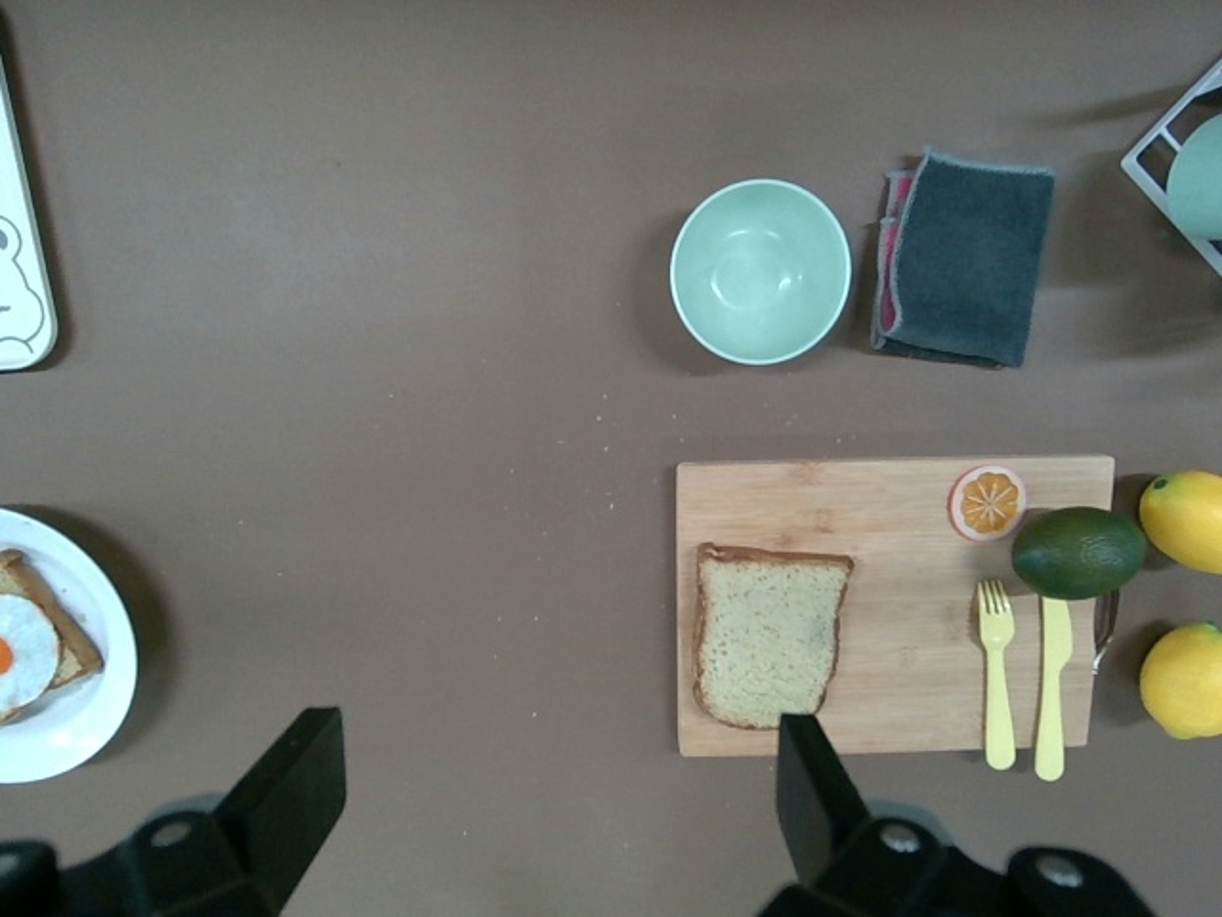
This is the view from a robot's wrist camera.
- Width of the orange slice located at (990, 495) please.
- About 0.057 metres
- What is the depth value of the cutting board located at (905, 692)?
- About 0.581 metres
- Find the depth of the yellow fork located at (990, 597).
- About 0.559 metres
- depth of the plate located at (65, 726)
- About 0.578 metres
